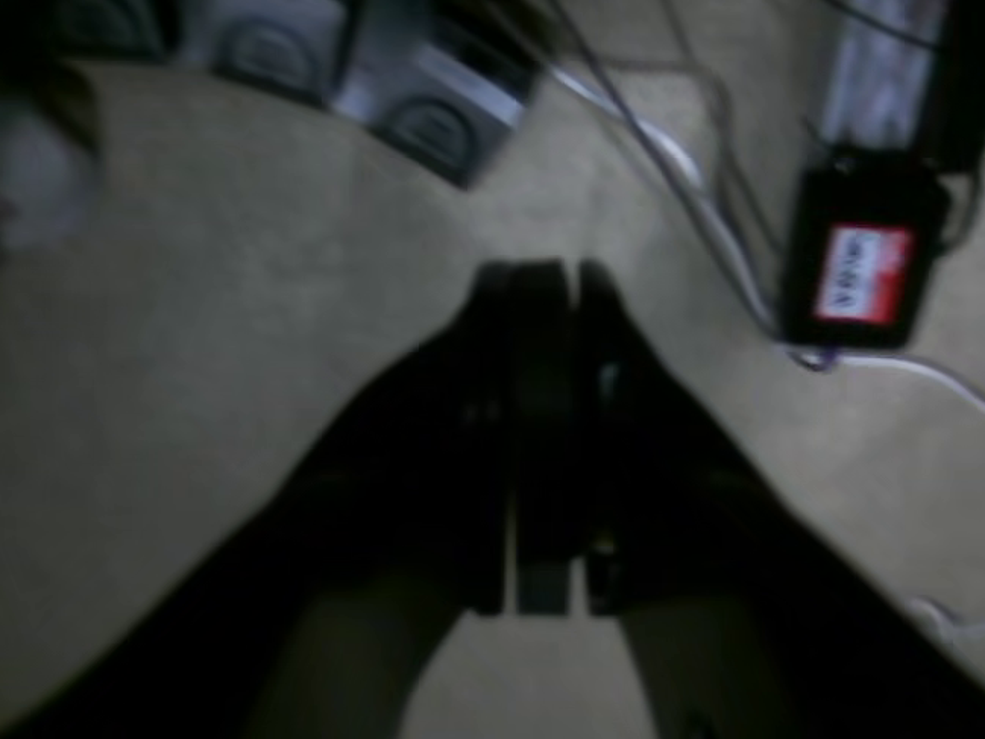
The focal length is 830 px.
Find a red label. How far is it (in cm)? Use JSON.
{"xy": [861, 267], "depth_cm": 59.4}
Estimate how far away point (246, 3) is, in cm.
57.2
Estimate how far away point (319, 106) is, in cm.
60.9
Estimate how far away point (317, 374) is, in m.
0.749
